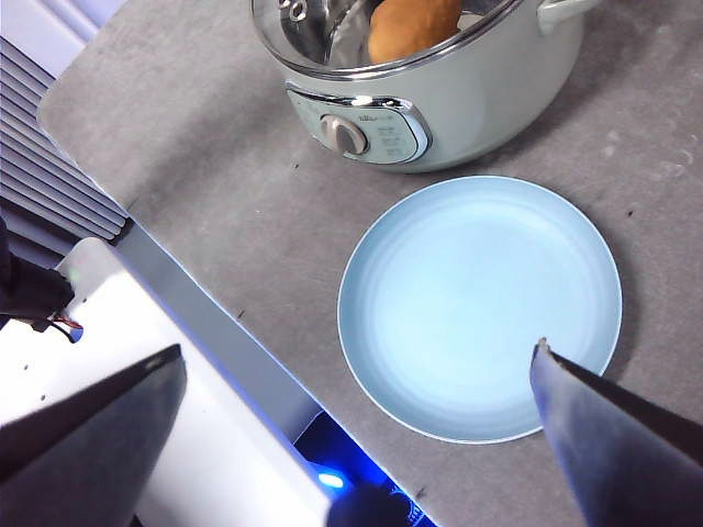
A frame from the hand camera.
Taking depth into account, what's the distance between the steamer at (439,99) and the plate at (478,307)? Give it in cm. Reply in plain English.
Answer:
About 15.4 centimeters apart.
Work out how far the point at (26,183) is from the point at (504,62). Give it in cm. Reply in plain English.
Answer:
My estimate is 160.9 centimeters.
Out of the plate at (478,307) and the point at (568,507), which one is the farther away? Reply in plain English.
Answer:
The plate at (478,307) is the more distant one.
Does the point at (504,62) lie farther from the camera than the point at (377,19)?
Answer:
No.
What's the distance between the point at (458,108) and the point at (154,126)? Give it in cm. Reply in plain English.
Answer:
~43.0 centimeters
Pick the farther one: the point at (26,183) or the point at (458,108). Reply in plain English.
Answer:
The point at (26,183) lies farther out.
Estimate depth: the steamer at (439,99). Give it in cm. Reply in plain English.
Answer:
Its depth is about 34.1 centimeters.
